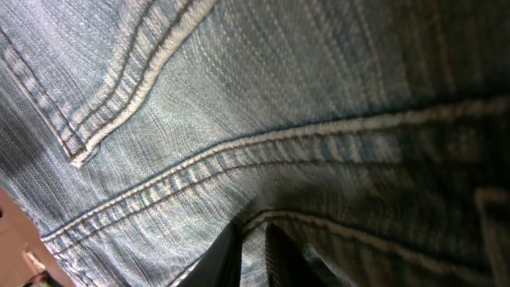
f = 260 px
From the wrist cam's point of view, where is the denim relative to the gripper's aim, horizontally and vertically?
0.6 inches to the right, then 1.8 inches up
